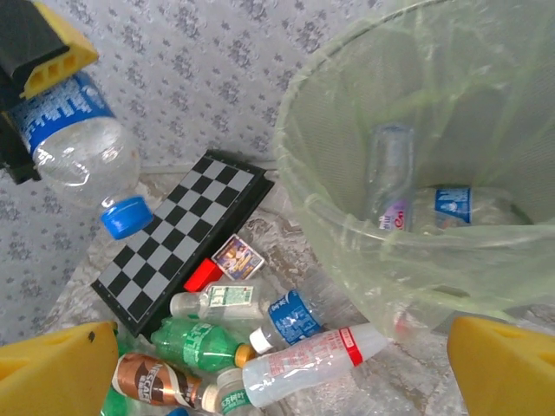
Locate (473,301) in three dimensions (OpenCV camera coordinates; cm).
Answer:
(11.3, 5.4, 19.5)

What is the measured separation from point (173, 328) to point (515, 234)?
45.5 centimetres

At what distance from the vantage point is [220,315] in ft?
1.579

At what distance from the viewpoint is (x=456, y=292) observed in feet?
0.677

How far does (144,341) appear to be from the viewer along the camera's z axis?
0.568m

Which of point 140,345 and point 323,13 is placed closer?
point 323,13

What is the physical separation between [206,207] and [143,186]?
0.279 meters

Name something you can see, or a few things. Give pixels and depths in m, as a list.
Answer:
- bin (347,233): 0.207 m

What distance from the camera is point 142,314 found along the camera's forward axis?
1.806 ft

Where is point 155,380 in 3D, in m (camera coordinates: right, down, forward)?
(-0.168, 0.235, 0.458)

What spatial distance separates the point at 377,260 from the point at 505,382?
0.132 m

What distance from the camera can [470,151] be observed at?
16.35 inches

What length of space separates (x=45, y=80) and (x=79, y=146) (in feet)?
0.131

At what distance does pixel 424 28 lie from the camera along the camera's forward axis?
1.053ft

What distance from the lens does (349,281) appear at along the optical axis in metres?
0.227

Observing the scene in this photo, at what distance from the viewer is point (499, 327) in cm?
8.3

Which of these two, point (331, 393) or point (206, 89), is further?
point (206, 89)

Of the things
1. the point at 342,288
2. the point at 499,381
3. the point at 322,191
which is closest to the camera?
the point at 499,381
